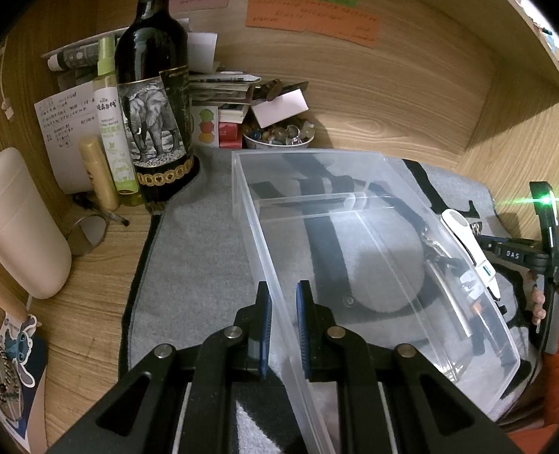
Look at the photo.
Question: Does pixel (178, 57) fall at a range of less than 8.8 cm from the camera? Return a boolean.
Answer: false

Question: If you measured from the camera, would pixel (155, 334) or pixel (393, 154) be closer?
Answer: pixel (155, 334)

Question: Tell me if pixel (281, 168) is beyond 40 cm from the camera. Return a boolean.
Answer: false

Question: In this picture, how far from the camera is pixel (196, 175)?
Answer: 24.1 cm

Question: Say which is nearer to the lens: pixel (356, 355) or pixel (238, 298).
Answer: pixel (356, 355)

